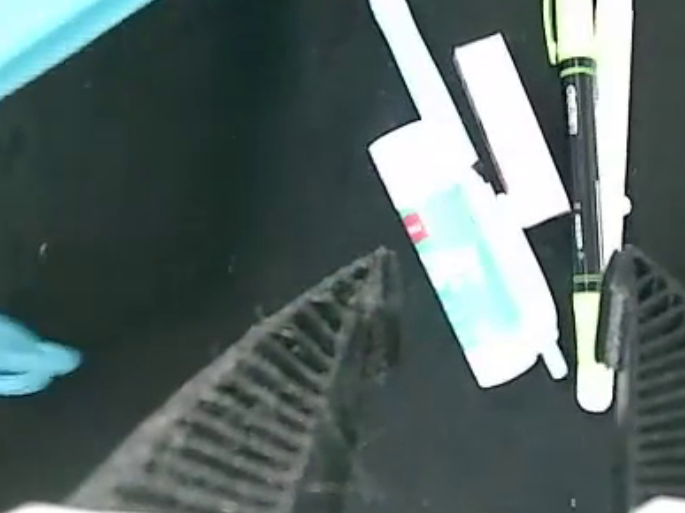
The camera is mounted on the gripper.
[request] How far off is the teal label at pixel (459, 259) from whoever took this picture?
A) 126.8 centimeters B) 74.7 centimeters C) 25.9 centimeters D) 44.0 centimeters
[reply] C
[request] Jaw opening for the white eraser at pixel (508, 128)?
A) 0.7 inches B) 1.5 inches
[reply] A
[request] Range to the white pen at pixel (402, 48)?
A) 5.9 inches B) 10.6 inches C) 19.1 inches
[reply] B
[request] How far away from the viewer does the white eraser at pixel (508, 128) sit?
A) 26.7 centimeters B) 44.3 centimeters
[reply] A
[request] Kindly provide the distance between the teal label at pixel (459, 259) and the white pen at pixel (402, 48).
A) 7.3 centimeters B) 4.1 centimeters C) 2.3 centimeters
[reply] A
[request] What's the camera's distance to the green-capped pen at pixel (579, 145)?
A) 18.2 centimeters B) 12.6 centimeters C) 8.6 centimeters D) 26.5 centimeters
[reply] D
